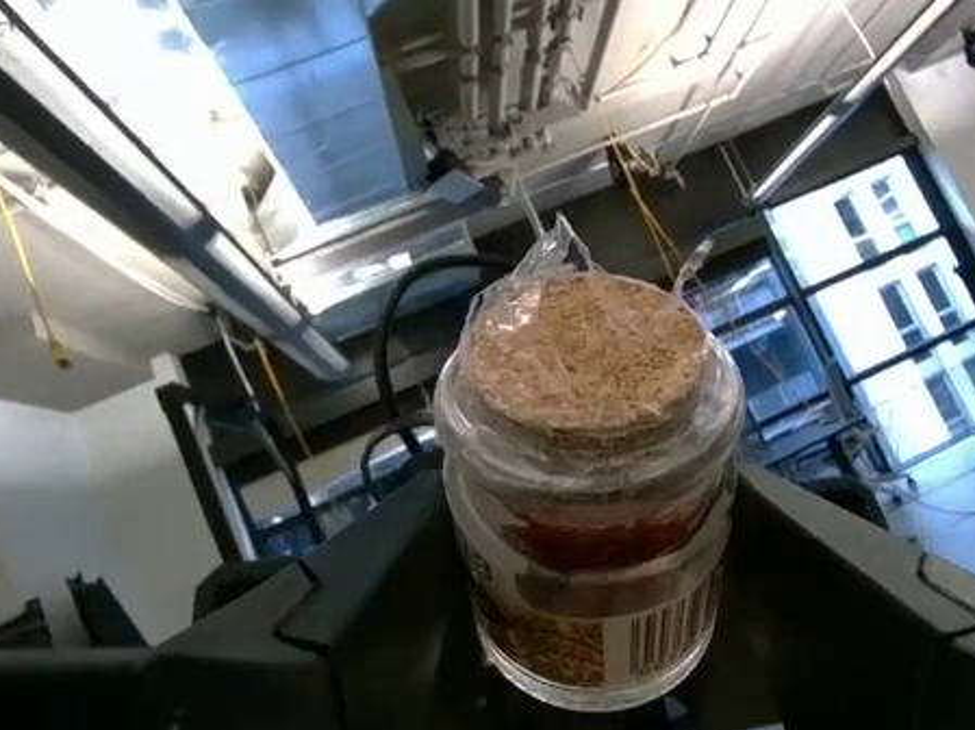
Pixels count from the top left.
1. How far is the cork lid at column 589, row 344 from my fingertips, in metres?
0.035 metres
